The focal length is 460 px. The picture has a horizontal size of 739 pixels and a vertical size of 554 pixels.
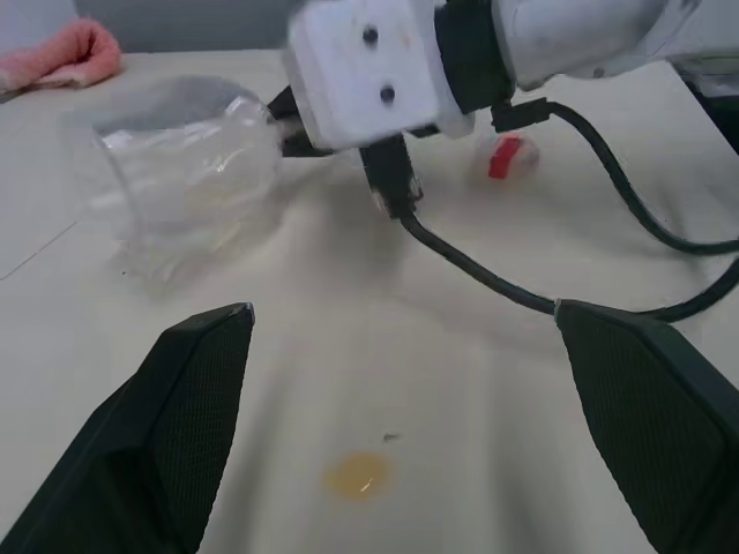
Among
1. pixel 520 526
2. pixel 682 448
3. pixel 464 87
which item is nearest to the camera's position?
pixel 682 448

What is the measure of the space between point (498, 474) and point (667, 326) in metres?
0.082

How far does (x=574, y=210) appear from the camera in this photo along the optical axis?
0.791 feet

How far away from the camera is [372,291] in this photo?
8.21 inches

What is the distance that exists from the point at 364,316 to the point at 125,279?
13.1 centimetres

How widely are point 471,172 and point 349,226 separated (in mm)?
87

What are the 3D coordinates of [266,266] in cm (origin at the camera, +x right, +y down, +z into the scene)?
(-5.3, -0.7, 23.1)

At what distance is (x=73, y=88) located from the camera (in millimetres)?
560

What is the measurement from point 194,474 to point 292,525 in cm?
7.6

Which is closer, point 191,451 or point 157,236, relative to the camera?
point 191,451

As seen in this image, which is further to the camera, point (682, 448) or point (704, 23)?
point (704, 23)

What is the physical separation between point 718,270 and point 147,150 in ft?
0.851

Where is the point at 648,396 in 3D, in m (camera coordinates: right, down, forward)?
(0.043, 0.018, 0.070)

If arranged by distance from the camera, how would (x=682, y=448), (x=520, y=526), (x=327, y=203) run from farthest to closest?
1. (x=327, y=203)
2. (x=520, y=526)
3. (x=682, y=448)

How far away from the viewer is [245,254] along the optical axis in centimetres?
24.1

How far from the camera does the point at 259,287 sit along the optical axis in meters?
0.219

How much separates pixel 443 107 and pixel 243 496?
15.4cm

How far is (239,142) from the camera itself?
0.745 feet

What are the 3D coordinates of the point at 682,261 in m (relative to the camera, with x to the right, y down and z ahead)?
(0.141, -0.009, 0.205)

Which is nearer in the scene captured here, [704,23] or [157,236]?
[704,23]

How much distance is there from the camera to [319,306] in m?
0.205

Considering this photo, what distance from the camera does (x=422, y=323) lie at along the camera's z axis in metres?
0.189

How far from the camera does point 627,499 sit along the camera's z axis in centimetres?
7.5
